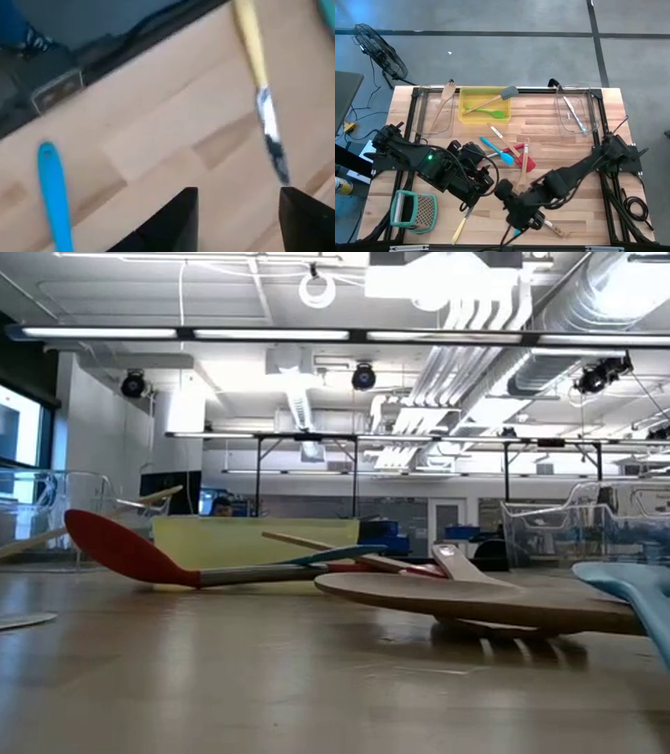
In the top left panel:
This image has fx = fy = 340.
Measured sideways from the fingers, the position of the yellow-handled knife @ (259,88) is 4.0 cm to the right.
The fingertips would come level with the yellow-handled knife @ (259,88) after a forward move of 26.6 cm.
